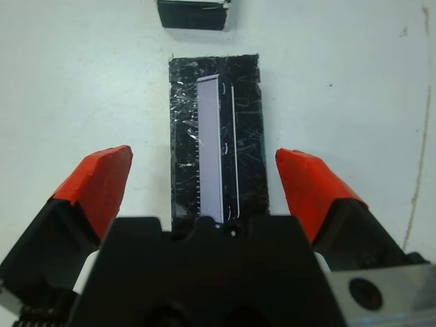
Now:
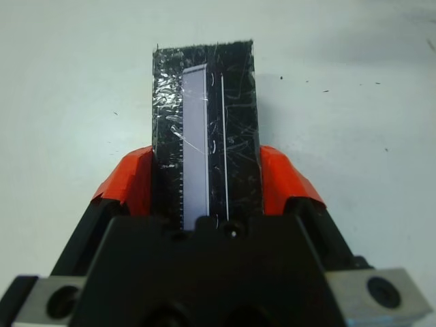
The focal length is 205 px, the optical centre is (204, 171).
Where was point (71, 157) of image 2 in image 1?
out of view
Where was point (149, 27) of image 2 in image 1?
out of view
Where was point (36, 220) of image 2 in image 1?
out of view
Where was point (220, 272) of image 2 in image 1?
on the gripper
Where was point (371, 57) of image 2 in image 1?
out of view
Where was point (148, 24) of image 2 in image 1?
out of view
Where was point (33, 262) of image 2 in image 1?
[49, 12]
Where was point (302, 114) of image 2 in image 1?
out of view
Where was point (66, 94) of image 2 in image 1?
out of view
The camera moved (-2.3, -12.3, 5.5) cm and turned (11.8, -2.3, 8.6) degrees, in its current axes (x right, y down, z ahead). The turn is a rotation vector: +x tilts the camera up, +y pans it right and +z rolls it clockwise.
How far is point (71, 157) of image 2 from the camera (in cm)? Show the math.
Match in image 1: out of view, so can't triangulate
Depth ≈ 13.8 cm
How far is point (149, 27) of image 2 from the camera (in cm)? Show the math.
Match in image 1: out of view, so can't triangulate
Depth ≈ 16.9 cm
